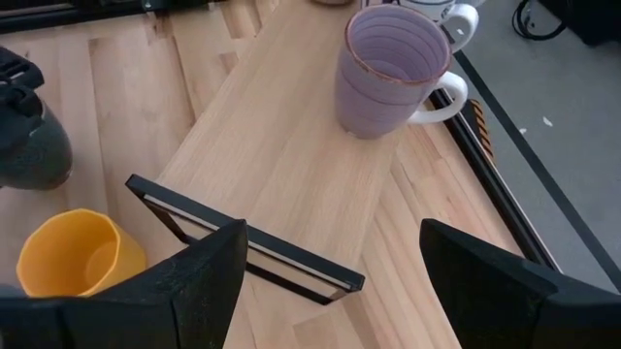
**Question:** farther from camera: the point at (378, 217) than the point at (60, 17)? True or false?
**Answer:** false

**Question:** Estimate the distance from the camera to the point at (548, 226). Answer in centimetres.
**Answer:** 144.6

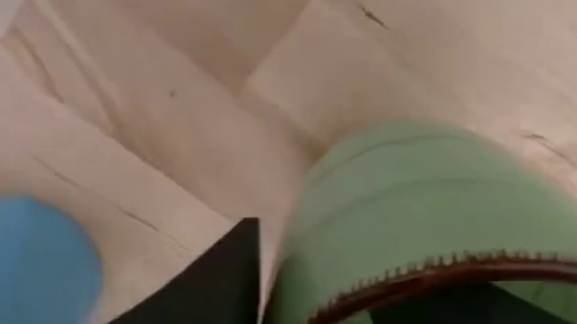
**Question:** farther from camera: the point at (21, 183) than the point at (201, 290)? True or false?
**Answer:** true

**Question:** Estimate the distance from the camera to the point at (183, 79). Answer in centimetres.
**Answer:** 16.4

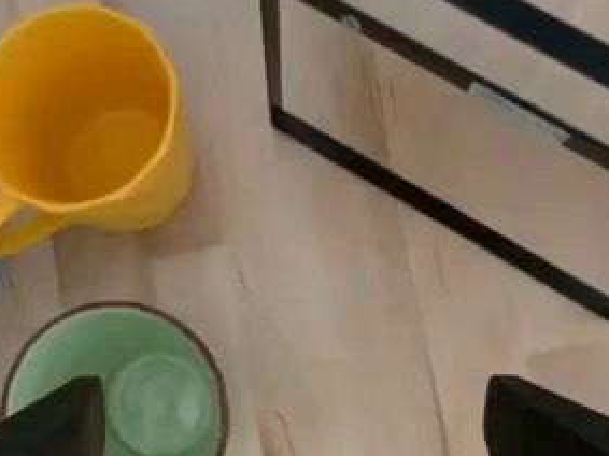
**Question:** Estimate the distance from the camera to the point at (369, 18). Answer in centimetres.
**Answer:** 23.5

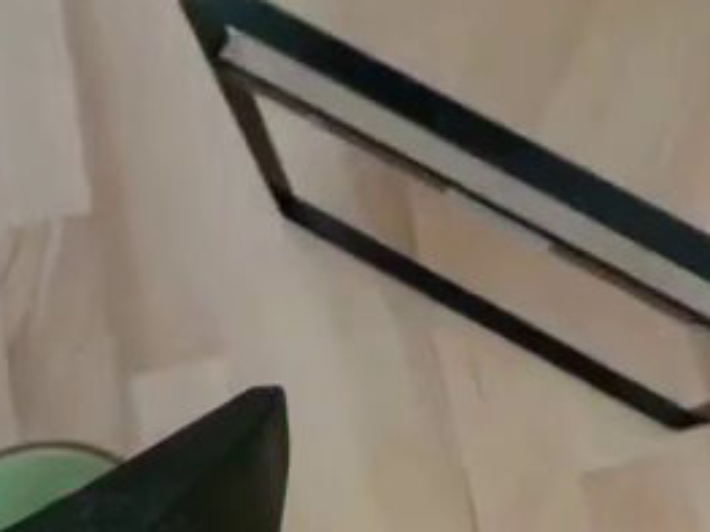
**Question:** Estimate the distance from the camera to the point at (47, 390). Answer in centimetres.
**Answer:** 39.7

